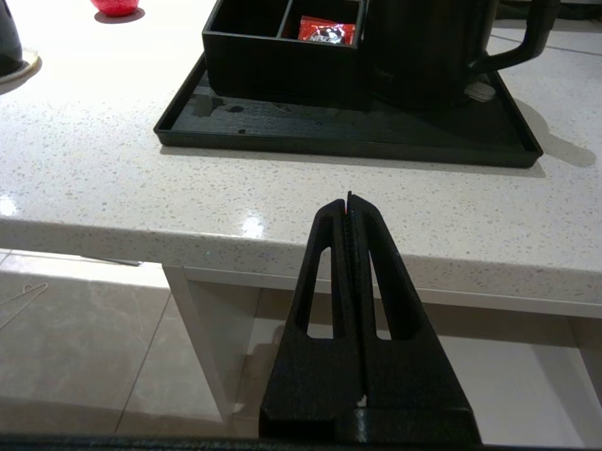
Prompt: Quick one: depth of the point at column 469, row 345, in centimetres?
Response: 93.8 cm

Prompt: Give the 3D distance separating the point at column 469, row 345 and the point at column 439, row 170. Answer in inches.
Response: 28.4 in

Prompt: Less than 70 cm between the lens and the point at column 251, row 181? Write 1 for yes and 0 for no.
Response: 1

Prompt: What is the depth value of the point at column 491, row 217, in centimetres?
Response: 32.2 cm

